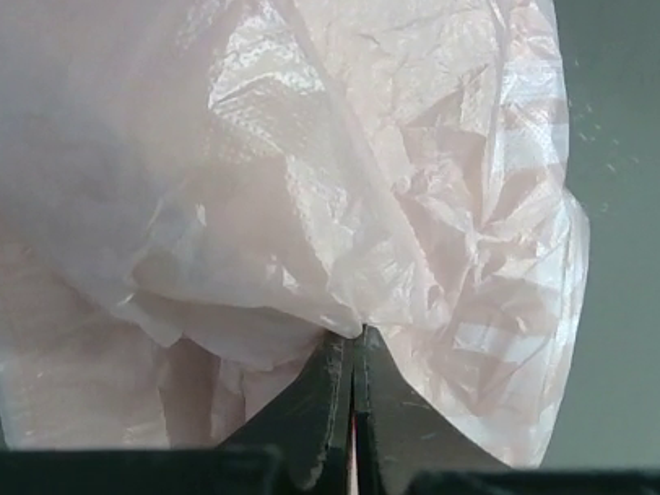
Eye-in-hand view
**Question:** Tell which is farther away: the spot at pixel <654, 354> or the spot at pixel <168, 331>.
**Answer:** That's the spot at pixel <654, 354>.

**Question:** How far is the spot at pixel <491, 147> from me, looking through this camera, in millimetres?
**Answer:** The spot at pixel <491, 147> sits about 156 mm away.

**Question:** Estimate, in the real 3D scene, the distance from the spot at pixel <168, 331> to the spot at pixel <602, 280>. Answer in millimetres.
**Answer:** About 245 mm, straight-line.

**Question:** How far from the camera would you say the spot at pixel <0, 287> is, in millimetres?
**Answer:** Looks like 175 mm.

